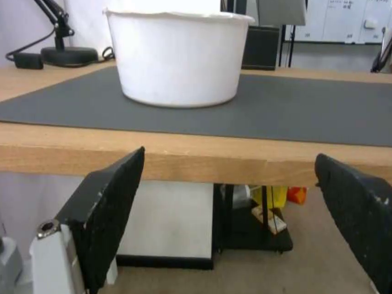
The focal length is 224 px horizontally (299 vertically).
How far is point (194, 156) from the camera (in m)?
0.22
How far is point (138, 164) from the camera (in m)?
0.13
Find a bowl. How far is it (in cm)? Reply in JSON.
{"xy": [177, 57], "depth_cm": 28.6}
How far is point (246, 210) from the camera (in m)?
1.40
